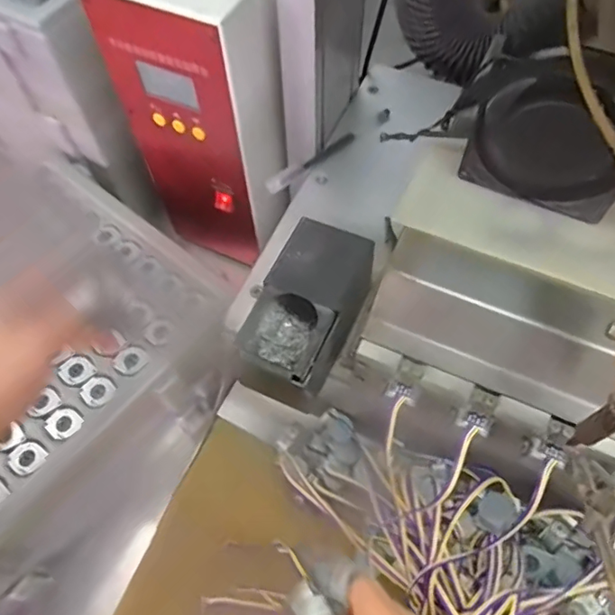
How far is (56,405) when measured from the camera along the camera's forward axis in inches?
17.29

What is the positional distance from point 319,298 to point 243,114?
0.549ft

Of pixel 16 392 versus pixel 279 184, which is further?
pixel 279 184

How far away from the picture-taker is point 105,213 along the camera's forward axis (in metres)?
0.529

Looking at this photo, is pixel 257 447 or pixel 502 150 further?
pixel 257 447

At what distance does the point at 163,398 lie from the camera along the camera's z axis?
0.457m

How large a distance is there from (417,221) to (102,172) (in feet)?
1.252

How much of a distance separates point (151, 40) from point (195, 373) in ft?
0.872

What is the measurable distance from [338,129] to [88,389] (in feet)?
1.062

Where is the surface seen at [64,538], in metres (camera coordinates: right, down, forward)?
(-0.213, 0.202, 0.464)

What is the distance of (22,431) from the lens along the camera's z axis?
42.6 centimetres

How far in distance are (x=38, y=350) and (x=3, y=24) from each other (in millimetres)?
295

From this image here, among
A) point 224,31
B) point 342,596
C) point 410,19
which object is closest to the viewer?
point 342,596

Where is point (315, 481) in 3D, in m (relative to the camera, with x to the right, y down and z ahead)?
(0.006, 0.143, 0.435)

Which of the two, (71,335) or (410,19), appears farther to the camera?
(410,19)

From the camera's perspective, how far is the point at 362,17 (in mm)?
456

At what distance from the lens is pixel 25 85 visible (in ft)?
1.635

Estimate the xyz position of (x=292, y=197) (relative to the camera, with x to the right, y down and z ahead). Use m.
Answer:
(-0.013, -0.097, 0.466)

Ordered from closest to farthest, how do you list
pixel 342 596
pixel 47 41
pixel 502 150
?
pixel 342 596 → pixel 502 150 → pixel 47 41

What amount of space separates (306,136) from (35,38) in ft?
0.784

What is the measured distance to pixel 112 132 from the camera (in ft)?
1.775

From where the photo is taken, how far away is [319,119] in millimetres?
459

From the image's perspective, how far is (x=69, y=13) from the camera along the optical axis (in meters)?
0.433
